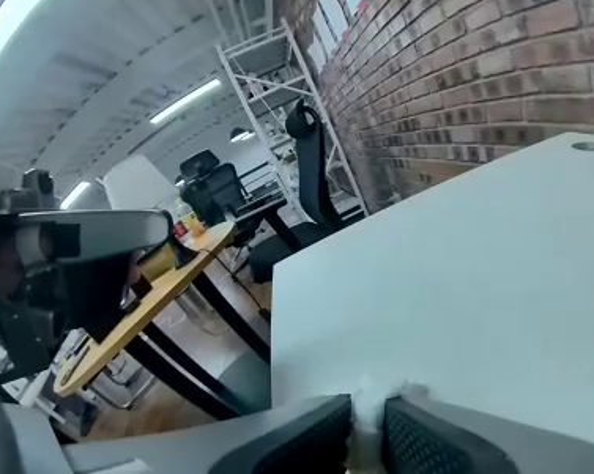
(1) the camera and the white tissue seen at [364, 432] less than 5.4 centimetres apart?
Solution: No
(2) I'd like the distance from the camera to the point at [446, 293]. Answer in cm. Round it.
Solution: Its depth is about 14 centimetres.
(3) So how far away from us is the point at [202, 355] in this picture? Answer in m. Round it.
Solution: 1.75 metres, roughly.
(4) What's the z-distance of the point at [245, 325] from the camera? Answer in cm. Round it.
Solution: It's roughly 117 centimetres from the lens.
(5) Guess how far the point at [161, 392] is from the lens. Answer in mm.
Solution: Close to 1648 millimetres.
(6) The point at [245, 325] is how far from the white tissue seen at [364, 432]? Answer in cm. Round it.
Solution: Around 118 centimetres.
